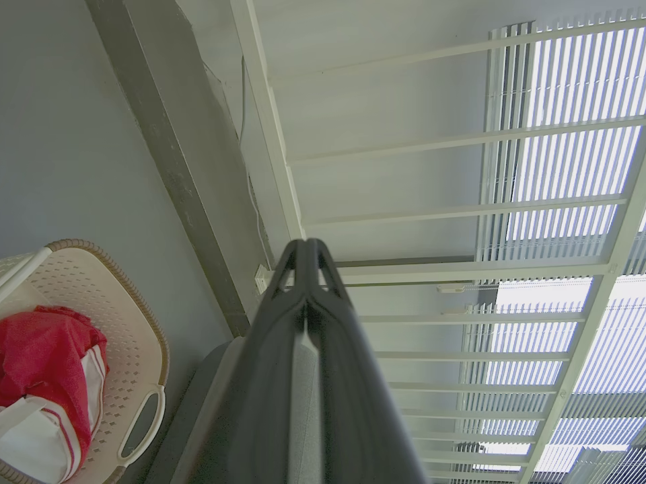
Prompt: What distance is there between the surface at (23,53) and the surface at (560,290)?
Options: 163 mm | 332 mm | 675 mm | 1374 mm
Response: 1374 mm

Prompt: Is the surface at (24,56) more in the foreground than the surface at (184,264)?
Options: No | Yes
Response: Yes

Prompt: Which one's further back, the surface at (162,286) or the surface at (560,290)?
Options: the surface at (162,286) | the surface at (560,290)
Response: the surface at (560,290)

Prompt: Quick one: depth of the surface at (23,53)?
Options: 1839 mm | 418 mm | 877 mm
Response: 418 mm

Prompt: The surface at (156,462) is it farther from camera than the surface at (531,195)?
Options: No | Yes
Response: No

